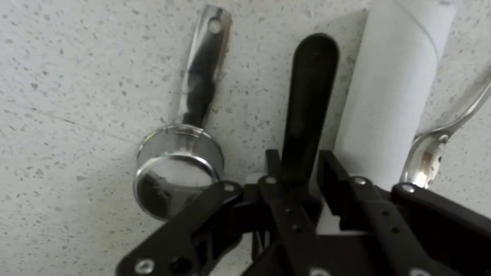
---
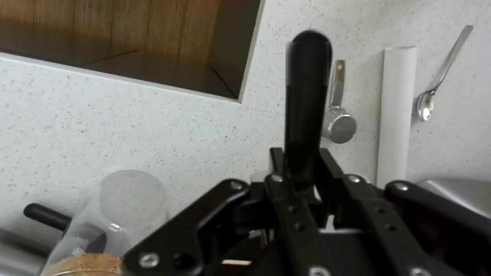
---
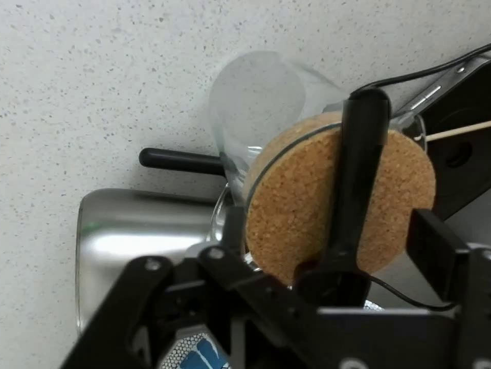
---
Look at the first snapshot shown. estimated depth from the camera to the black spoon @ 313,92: 160 millimetres
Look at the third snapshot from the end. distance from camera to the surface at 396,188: 121 millimetres
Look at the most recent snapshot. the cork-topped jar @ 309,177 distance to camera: 195 millimetres
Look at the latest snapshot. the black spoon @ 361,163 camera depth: 180 millimetres
